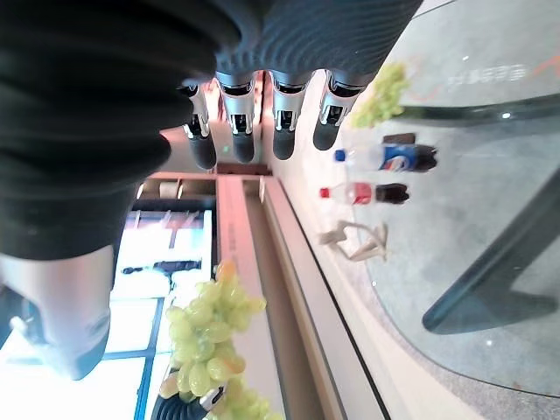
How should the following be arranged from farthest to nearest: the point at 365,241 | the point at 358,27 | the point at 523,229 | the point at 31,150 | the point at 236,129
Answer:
the point at 365,241 → the point at 523,229 → the point at 236,129 → the point at 358,27 → the point at 31,150

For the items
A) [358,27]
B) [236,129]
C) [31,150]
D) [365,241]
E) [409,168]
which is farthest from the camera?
[365,241]

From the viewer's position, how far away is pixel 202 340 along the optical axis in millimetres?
262

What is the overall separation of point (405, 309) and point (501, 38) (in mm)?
605

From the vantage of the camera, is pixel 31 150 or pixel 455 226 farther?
pixel 455 226

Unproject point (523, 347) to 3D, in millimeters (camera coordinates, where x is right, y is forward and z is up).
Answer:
(423, 456, -203)

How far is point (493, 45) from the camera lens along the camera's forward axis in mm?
517

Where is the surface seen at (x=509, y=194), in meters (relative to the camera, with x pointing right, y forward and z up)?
(0.417, 0.478, 0.051)

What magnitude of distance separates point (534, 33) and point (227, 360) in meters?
0.675

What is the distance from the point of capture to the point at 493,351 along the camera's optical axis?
1.656ft

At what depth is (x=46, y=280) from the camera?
0.057 metres

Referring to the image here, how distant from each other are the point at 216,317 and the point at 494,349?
535 mm

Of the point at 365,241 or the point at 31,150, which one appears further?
the point at 365,241

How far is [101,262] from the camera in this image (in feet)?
0.210

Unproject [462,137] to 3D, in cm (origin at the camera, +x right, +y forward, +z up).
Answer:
(39.6, 56.5, 17.5)

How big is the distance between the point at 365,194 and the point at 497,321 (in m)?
0.333

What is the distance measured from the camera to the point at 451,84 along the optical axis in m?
0.605

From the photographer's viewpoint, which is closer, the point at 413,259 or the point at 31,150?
the point at 31,150

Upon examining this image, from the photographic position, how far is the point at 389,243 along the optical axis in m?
0.755

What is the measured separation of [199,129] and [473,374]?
68.1 centimetres

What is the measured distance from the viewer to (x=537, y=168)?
43.7cm

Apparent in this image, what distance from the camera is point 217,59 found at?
0.241 ft

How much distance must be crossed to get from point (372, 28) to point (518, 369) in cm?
62.7
